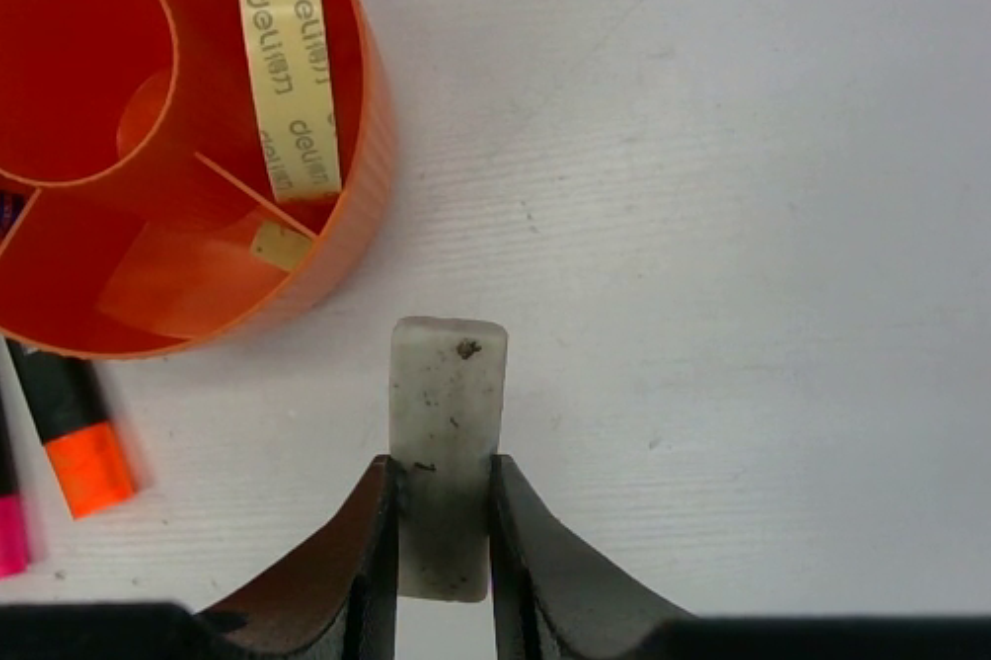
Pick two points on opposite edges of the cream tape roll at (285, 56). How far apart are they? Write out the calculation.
True size ≈ 1.7 cm
Edges: (248, 61), (326, 51)
Size in the image = sqrt((326 - 248)^2 + (61 - 51)^2) = 79 px
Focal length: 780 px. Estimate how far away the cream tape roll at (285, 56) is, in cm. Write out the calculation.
Distance from the camera = focal length * true size / size in the image = 780 * 1.7 / 79 = 16.8 cm
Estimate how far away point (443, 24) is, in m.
0.30
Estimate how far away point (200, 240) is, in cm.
28.1
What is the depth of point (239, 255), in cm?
28.2
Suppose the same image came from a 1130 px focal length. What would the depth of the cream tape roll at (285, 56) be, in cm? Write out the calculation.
Distance from the camera = focal length * true size / size in the image = 1130 * 1.7 / 79 = 24.3 cm
